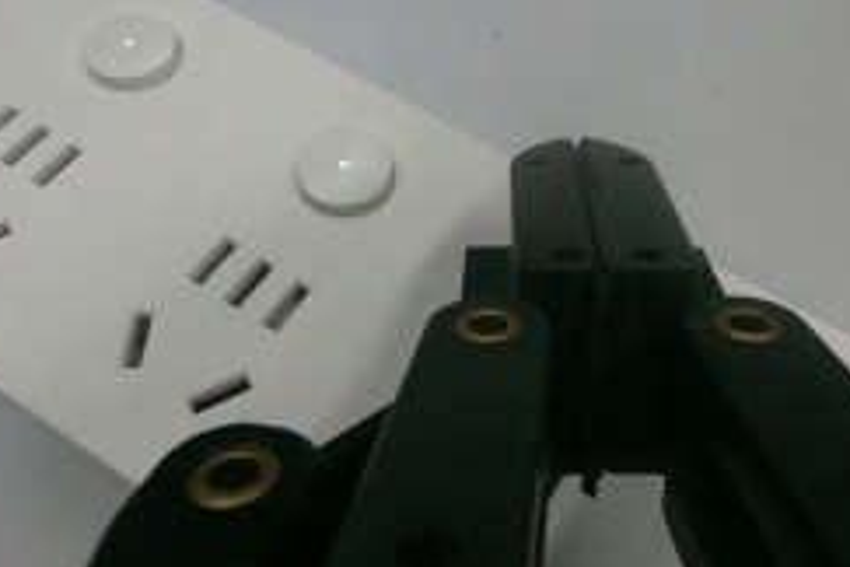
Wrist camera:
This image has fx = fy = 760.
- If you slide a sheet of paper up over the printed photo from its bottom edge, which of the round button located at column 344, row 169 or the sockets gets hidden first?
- the sockets
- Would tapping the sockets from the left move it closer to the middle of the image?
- yes
